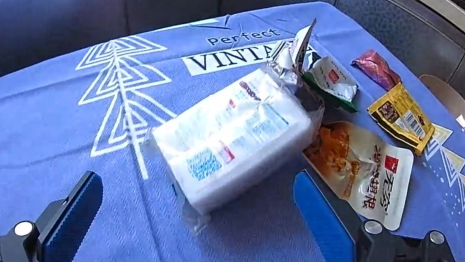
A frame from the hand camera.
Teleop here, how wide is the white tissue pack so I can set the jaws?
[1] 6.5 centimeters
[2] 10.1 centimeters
[1] 6.5 centimeters
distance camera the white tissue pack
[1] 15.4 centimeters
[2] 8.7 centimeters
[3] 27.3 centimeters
[1] 15.4 centimeters
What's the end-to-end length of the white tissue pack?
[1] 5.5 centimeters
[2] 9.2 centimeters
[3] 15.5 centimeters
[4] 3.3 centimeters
[2] 9.2 centimeters
